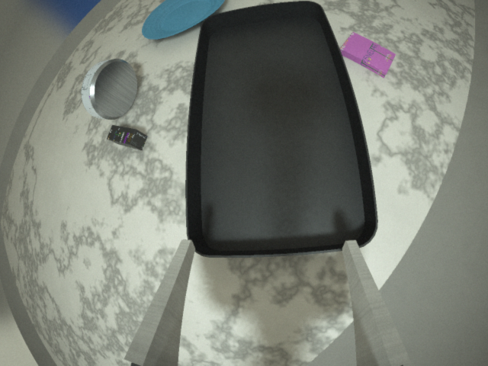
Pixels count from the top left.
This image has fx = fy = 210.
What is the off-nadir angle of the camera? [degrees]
~17 deg
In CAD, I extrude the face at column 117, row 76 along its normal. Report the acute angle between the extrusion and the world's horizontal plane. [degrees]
~0 deg
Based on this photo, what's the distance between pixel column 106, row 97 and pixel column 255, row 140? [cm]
~20.5 centimetres
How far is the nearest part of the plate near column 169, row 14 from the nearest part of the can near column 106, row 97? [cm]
~7.0 centimetres
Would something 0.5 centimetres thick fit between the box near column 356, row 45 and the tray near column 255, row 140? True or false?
True
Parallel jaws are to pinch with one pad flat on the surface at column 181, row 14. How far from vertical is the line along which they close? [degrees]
~0 deg
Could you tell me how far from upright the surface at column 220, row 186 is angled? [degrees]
~90 deg
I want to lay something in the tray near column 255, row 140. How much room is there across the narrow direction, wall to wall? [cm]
~16.2 centimetres
